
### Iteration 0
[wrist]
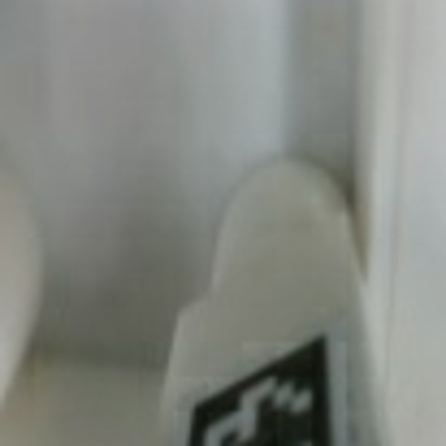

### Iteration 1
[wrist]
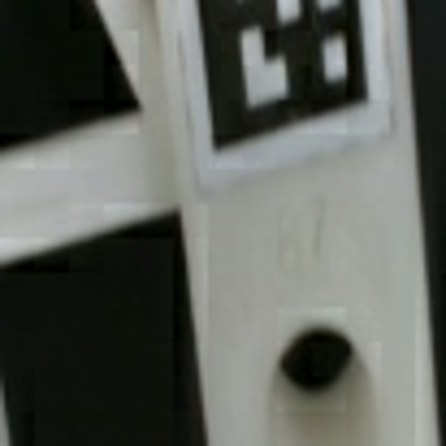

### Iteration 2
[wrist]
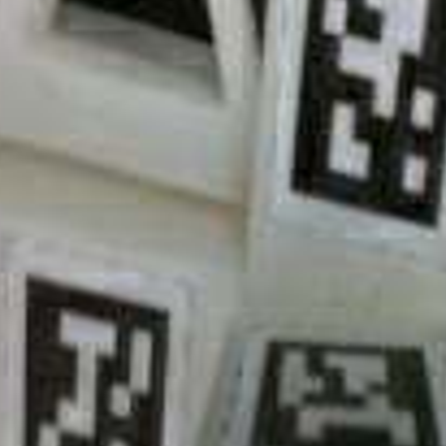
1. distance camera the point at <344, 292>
about 116 mm
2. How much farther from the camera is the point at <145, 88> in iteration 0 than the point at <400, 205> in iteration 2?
30 mm
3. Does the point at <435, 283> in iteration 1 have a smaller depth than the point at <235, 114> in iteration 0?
yep
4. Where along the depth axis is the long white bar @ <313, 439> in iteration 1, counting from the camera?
about 106 mm
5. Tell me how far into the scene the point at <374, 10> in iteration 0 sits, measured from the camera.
about 118 mm
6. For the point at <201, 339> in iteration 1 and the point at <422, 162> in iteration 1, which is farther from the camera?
the point at <422, 162> in iteration 1
